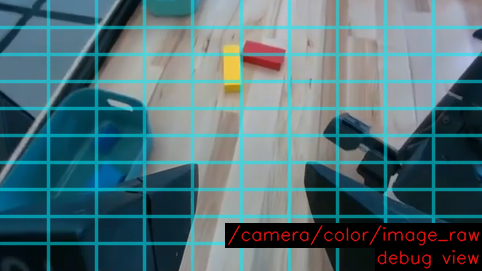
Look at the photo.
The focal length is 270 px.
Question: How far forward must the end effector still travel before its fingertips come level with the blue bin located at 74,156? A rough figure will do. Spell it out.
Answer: nineteen centimetres

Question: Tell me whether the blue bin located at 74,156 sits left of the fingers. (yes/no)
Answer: yes

